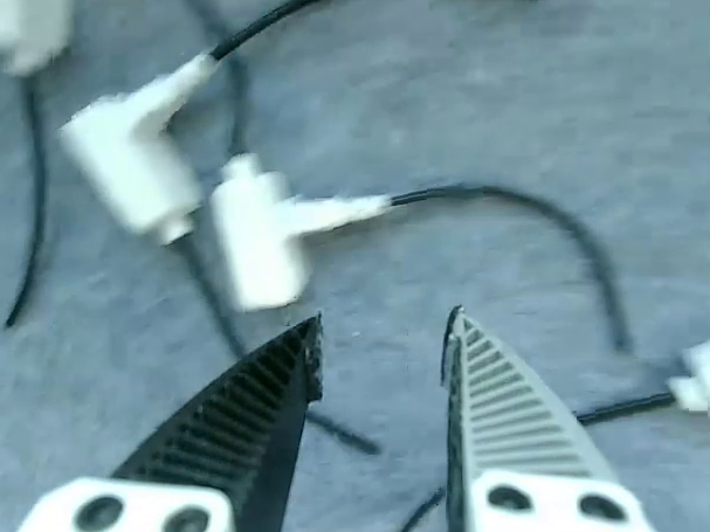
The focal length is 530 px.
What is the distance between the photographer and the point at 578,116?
190 mm

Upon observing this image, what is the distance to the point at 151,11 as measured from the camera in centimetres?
20.7

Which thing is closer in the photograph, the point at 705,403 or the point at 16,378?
the point at 705,403

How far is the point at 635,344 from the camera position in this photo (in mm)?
205

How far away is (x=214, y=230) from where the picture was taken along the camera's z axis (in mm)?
224

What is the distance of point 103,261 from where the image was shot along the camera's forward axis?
0.24m

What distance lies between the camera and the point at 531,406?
95 mm

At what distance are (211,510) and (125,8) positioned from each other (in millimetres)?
205

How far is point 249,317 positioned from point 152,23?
12.5 centimetres

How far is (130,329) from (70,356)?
0.04 meters

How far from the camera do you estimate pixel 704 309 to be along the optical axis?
0.20 metres

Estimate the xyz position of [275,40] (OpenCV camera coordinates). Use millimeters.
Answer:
(-30, -86, 201)

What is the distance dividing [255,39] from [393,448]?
0.587ft

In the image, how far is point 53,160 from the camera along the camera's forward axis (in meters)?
0.23

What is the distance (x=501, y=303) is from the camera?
210 millimetres

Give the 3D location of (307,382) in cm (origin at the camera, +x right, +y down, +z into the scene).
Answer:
(-1.1, 2.7, 12.1)

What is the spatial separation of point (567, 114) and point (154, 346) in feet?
0.65

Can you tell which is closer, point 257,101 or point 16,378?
point 257,101

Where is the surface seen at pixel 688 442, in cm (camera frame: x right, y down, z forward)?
(13.1, 7.0, 21.0)

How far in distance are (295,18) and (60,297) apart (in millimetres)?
164
